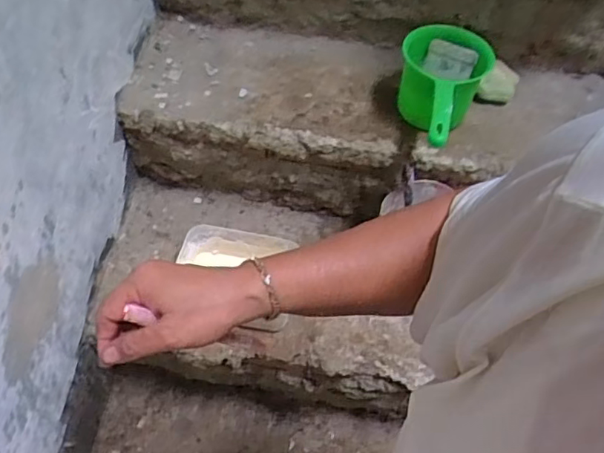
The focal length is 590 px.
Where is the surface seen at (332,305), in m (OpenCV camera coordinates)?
(0.024, 0.062, 0.460)

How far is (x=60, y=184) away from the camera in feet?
2.385

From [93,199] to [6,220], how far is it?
0.215m

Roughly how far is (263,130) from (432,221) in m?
0.490

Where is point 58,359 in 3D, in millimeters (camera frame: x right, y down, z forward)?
(-332, 182, 803)

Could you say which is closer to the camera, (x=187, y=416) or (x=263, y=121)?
(x=263, y=121)

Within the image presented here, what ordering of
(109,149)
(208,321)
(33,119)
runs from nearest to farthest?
(208,321)
(33,119)
(109,149)

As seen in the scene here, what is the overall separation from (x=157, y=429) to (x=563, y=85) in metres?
0.915

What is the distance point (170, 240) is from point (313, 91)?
0.344m

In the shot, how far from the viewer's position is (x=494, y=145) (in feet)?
3.011

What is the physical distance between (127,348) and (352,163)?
0.576 meters

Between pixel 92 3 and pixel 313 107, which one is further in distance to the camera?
pixel 313 107

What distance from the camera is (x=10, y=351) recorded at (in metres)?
0.678

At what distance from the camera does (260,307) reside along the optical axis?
0.430 m

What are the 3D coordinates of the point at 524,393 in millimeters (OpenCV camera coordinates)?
(105, 79, 276)

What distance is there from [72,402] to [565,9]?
3.166ft

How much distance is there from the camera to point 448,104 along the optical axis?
786 mm

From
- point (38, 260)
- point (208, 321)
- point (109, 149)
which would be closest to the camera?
point (208, 321)

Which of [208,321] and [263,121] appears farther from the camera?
[263,121]

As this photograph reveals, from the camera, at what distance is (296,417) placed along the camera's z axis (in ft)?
3.406

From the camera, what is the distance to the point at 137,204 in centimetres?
101.5

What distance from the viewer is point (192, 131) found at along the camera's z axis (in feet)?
2.982

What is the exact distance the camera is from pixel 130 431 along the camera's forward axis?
40.23 inches
